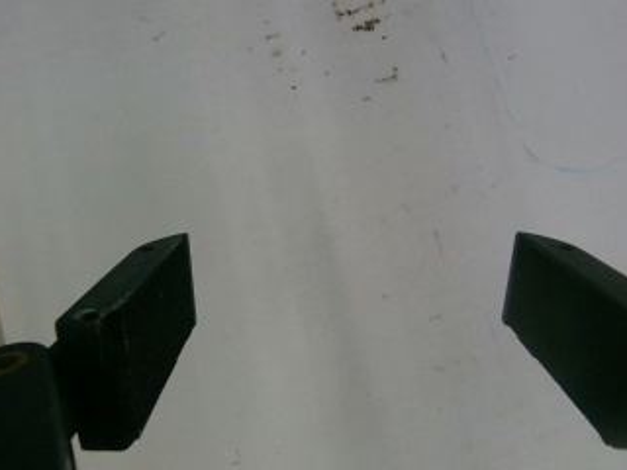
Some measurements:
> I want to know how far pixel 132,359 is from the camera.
About 72 millimetres
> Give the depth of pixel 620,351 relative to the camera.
About 70 millimetres
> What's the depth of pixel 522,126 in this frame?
About 239 millimetres
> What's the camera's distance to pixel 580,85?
About 242 millimetres
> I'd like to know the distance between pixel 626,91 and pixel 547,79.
About 46 millimetres
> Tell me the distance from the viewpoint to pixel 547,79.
About 242 millimetres
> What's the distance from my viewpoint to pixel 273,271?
About 228 millimetres
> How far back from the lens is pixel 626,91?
About 243 millimetres
